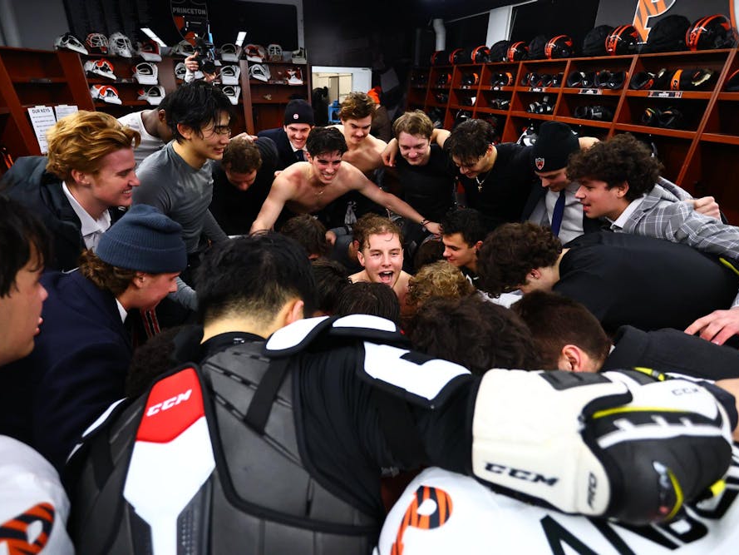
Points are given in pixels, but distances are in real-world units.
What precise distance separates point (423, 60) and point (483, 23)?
1752 millimetres

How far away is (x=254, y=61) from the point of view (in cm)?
798

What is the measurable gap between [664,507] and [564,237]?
2.57m

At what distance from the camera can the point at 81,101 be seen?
6458 millimetres

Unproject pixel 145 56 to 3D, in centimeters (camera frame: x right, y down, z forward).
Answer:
(-401, -397, 706)

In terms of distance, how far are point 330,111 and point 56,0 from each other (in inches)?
205

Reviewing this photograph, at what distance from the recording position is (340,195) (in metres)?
3.55

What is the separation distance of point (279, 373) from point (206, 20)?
9.52 metres

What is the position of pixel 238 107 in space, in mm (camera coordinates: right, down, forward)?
(-2772, -3590, 8260)

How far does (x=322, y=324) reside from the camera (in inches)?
33.6

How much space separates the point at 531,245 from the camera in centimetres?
189

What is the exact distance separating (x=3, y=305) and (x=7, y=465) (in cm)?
31

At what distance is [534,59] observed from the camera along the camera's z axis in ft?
18.9

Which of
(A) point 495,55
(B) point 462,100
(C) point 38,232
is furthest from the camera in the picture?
(B) point 462,100

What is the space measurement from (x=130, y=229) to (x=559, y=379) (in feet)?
4.88

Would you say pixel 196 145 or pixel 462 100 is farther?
pixel 462 100

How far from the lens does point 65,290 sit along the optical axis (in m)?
1.37

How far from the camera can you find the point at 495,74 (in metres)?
6.77

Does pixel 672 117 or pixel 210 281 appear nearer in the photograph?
pixel 210 281

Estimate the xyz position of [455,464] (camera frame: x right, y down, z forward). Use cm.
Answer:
(16, 34, 70)

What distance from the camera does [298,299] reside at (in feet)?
3.81

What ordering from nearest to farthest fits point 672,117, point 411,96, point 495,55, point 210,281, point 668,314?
point 210,281, point 668,314, point 672,117, point 495,55, point 411,96

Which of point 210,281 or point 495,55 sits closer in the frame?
point 210,281
